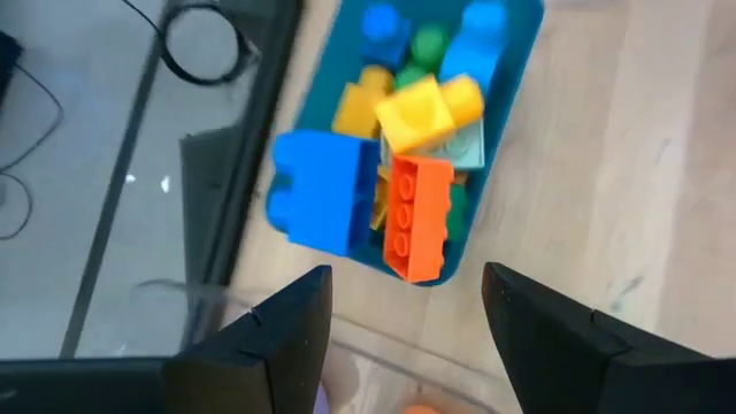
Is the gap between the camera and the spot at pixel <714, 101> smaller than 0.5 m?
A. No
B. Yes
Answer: B. Yes
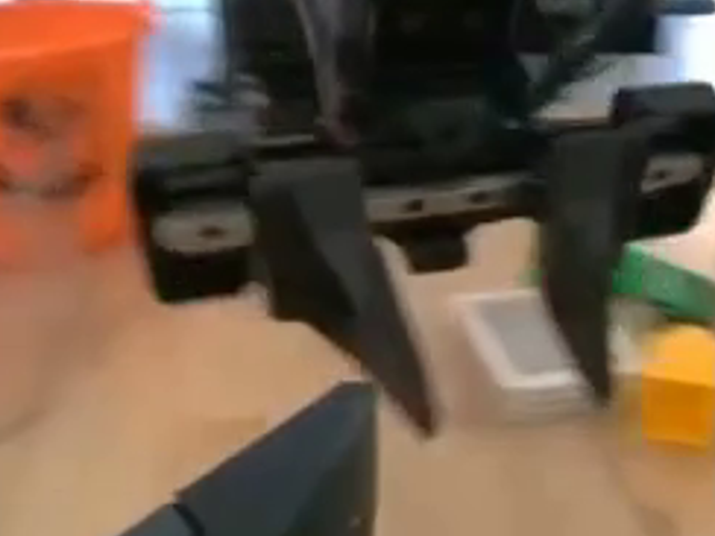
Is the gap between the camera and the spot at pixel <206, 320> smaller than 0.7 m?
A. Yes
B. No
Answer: A. Yes
